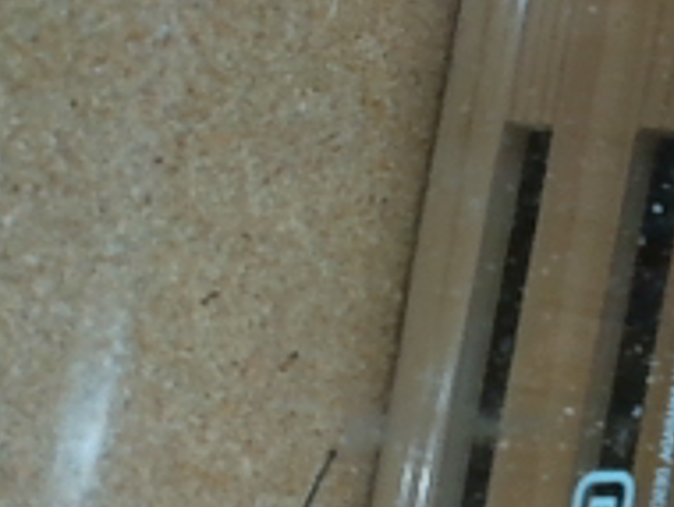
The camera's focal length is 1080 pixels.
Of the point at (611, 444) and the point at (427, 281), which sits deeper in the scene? the point at (427, 281)
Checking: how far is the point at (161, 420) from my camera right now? 160 mm
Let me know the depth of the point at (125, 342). 154 mm
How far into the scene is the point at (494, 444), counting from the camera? 184 mm
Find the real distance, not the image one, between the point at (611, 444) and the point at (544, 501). 16 mm
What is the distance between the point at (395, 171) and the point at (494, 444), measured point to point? 50 mm
